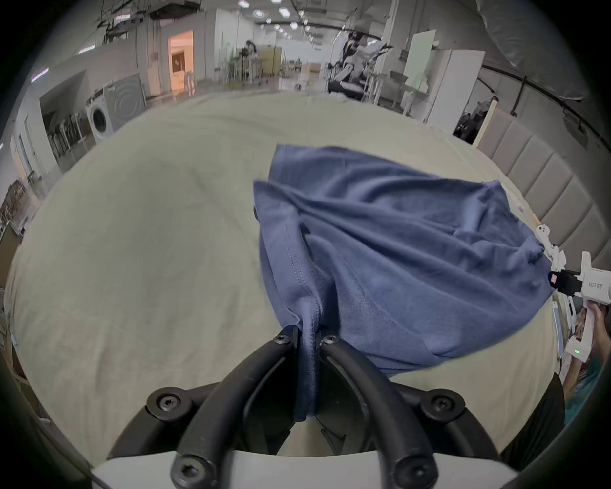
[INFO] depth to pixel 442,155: 42.9 cm
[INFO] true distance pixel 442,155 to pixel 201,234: 64.0 cm
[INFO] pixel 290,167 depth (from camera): 21.2 cm
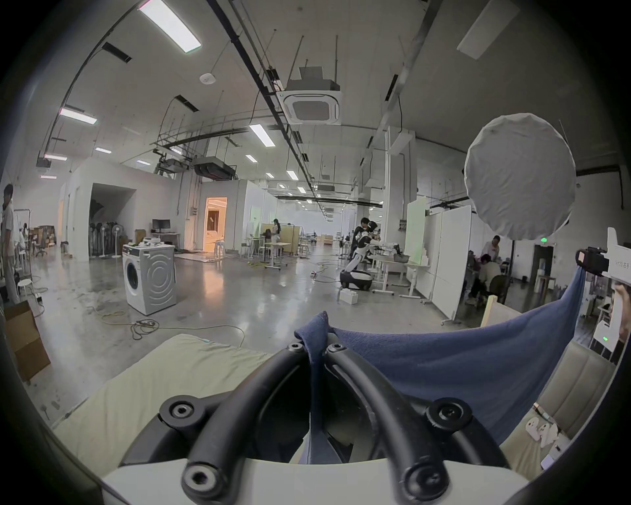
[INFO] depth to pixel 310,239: 712.3 cm
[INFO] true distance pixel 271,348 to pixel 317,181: 752.4 cm
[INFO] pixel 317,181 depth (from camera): 792.7 cm
